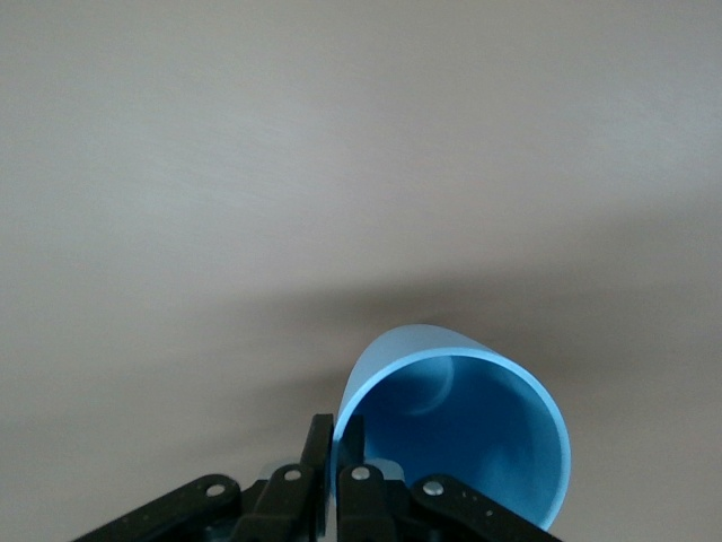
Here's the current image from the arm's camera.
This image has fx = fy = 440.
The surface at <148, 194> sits 11.6 in from the camera.
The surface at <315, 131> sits 11.9 in from the camera.
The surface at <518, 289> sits 13.0 in from the camera.
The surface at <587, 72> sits 12.5 in from the camera.
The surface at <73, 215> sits 11.5 in from the camera.
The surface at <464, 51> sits 12.0 in from the camera.
